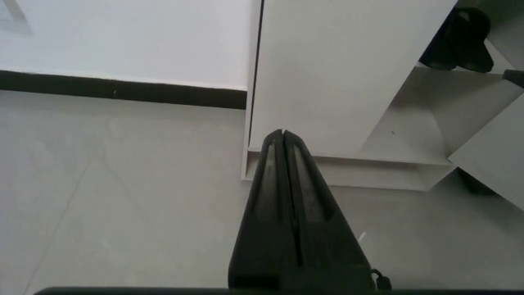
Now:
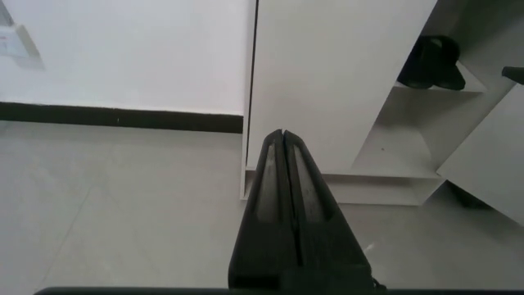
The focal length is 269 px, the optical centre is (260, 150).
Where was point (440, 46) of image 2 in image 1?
[467, 20]
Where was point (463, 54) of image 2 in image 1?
[494, 31]
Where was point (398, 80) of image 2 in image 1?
[419, 62]
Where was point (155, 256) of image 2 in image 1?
[155, 236]
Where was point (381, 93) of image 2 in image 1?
[400, 75]
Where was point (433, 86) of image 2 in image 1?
[457, 67]
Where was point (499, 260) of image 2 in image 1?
[501, 249]
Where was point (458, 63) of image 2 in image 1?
[486, 41]
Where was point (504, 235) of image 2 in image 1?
[510, 223]
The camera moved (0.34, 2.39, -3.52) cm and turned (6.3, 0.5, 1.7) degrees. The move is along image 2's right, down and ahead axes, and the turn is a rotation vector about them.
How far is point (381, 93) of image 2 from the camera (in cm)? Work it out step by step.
Same point in image 1: (400, 75)
Lens distortion: small
Corrected for the turn = (400, 75) rotated by (-6.3, -0.5, -1.7) degrees = (392, 102)
Shift in x = 392 - 381 = 11 px
Pixels from centre = 392 - 260 = 132 px
Depth = (focal length · move right - pixels from centre · move ahead) / shift = (269 · 0.34 - 132 · (-3.52)) / 11 = (91.46 - (-464.64)) / 11 = 556.1 / 11 = 50.6 cm
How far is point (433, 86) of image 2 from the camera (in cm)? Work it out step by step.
Same point in image 1: (457, 67)
Lens distortion: small
Corrected for the turn = (457, 67) rotated by (-6.3, -0.5, -1.7) degrees = (446, 93)
Shift in x = 446 - 433 = 13 px
Pixels from centre = 446 - 260 = 186 px
Depth = (focal length · move right - pixels from centre · move ahead) / shift = (269 · 0.34 - 186 · (-3.52)) / 13 = (91.46 - (-654.72)) / 13 = 746.18 / 13 = 57.4 cm
